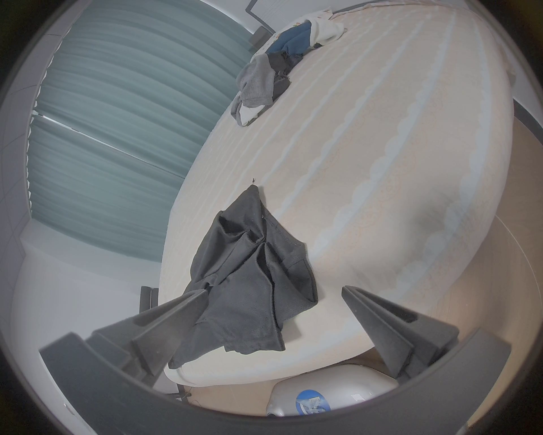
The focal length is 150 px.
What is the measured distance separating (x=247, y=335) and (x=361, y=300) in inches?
5.62

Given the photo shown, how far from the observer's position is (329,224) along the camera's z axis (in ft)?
0.460

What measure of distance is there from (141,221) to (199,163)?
1.514 metres

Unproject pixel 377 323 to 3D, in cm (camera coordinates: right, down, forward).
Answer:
(5.0, 4.9, 5.0)

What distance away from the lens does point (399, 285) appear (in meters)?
0.083

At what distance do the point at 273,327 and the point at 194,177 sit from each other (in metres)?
0.905

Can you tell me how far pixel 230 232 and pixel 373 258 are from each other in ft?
0.647

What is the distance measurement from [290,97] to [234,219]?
30.8 cm

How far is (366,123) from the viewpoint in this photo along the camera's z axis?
13.5 centimetres

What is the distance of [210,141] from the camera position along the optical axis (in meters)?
0.866

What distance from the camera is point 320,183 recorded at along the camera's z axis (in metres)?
0.163

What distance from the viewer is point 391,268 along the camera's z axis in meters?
0.090

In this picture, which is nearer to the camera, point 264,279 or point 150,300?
point 264,279

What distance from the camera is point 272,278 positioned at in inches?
5.97

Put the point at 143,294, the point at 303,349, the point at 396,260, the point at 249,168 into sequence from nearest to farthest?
the point at 396,260, the point at 303,349, the point at 249,168, the point at 143,294

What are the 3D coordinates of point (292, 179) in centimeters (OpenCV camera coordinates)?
(2.9, -5.2, 19.9)

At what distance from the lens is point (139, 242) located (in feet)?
5.649

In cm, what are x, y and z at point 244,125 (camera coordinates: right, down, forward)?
(-8.4, -29.3, 41.9)

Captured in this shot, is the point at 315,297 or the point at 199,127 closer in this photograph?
the point at 315,297

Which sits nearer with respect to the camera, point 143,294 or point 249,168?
point 249,168

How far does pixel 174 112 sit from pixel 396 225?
1.760m

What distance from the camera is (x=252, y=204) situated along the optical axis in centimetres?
21.9

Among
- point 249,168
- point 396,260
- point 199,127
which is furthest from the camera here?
point 199,127
